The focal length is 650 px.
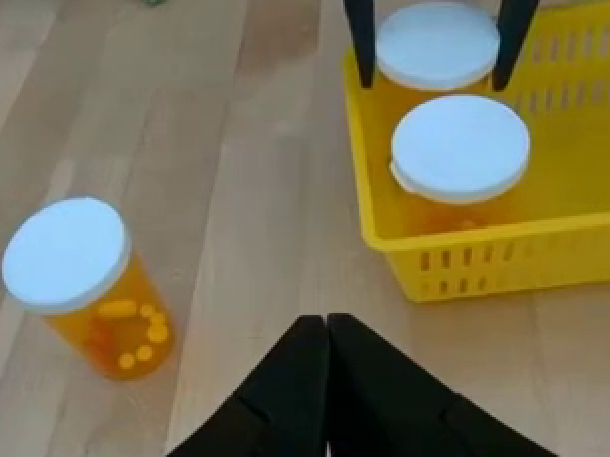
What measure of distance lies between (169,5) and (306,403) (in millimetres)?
412

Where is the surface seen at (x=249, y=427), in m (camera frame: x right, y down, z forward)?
(-0.006, 0.021, 0.067)

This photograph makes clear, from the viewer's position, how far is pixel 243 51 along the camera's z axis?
389 mm

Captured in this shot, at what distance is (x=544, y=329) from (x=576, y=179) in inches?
3.00

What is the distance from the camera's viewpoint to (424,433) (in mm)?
67

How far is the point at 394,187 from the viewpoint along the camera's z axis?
251 mm

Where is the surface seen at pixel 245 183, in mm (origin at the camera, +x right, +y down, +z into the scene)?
(-30, -22, 323)

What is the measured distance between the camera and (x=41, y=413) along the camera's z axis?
25.8 centimetres

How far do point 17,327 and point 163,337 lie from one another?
0.077 m

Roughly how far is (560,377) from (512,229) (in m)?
0.064

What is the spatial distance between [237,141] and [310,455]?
29.1 cm

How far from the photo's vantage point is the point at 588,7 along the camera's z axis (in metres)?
0.272

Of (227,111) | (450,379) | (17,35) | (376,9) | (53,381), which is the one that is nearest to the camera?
(450,379)

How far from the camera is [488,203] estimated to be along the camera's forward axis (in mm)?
219

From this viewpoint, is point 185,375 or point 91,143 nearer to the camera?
point 185,375

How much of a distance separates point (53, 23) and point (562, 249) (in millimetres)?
379

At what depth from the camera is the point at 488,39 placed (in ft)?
0.814

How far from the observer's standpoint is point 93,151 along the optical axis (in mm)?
356

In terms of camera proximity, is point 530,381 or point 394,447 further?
point 530,381

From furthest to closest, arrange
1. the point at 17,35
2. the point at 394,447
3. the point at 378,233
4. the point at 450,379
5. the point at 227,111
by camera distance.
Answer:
1. the point at 17,35
2. the point at 227,111
3. the point at 450,379
4. the point at 378,233
5. the point at 394,447

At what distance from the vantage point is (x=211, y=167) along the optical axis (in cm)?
33.3

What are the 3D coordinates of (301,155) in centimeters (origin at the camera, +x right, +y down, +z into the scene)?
(-0.2, -3.7, 32.8)

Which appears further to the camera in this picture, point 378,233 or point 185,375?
point 185,375
